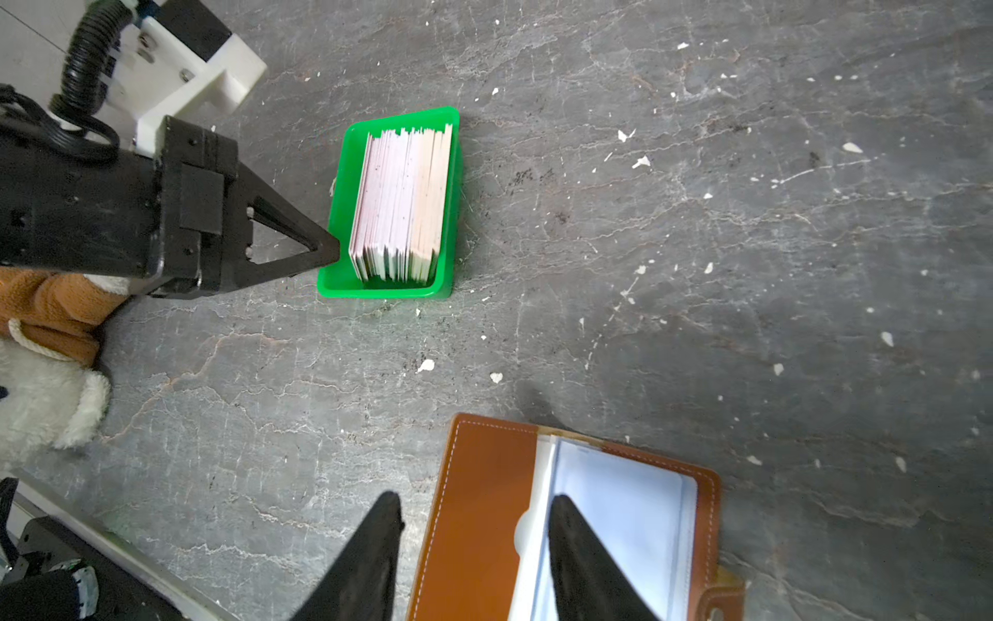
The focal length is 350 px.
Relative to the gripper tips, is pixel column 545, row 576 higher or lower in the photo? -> lower
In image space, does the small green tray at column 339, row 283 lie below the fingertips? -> no
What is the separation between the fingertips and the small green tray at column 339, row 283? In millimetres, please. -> 201 millimetres
